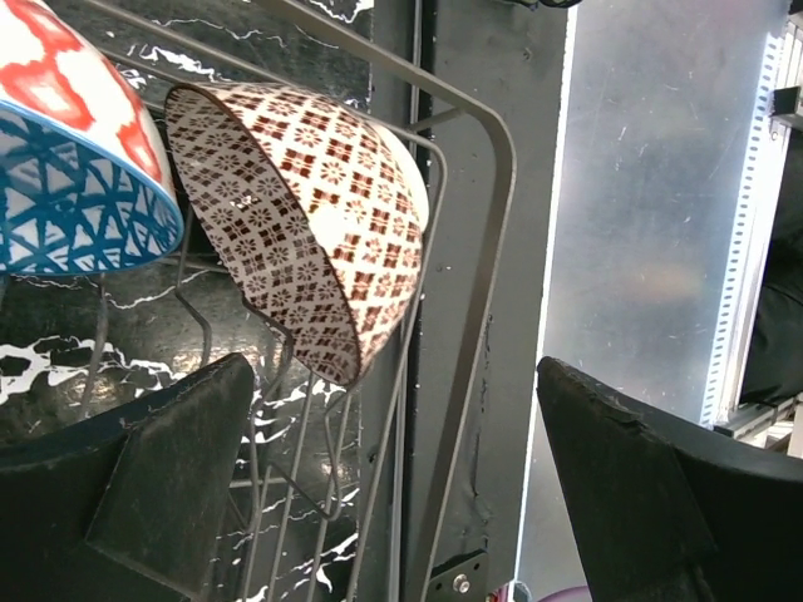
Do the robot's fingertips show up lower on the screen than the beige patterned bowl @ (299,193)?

Yes

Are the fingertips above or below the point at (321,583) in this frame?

Above

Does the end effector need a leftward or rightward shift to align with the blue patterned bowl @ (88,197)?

Left

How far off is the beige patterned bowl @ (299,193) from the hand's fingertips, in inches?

2.3 inches

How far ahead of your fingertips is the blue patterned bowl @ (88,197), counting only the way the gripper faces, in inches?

2.4 inches

